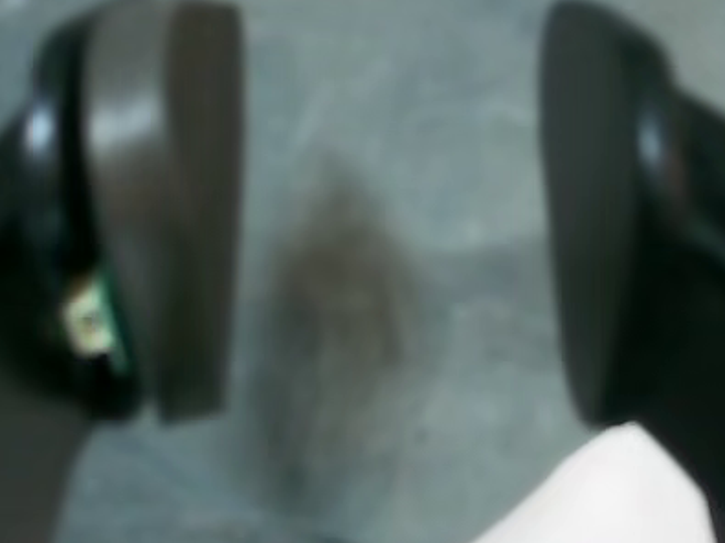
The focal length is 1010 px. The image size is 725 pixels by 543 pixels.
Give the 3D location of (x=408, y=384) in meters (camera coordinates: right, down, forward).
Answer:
(0.008, 0.019, 0.179)

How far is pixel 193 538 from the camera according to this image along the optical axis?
19.0 centimetres

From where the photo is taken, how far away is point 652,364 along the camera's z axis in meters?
0.088

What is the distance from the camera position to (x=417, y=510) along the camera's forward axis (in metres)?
0.192

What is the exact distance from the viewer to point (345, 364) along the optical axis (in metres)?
0.177

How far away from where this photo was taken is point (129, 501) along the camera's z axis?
0.183 metres

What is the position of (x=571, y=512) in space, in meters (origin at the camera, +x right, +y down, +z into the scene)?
(0.042, 0.047, 0.208)

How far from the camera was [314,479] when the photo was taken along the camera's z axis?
18.5cm

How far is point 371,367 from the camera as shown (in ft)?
0.582

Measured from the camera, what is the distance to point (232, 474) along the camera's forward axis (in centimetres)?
18.4

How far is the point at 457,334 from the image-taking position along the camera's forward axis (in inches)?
6.92
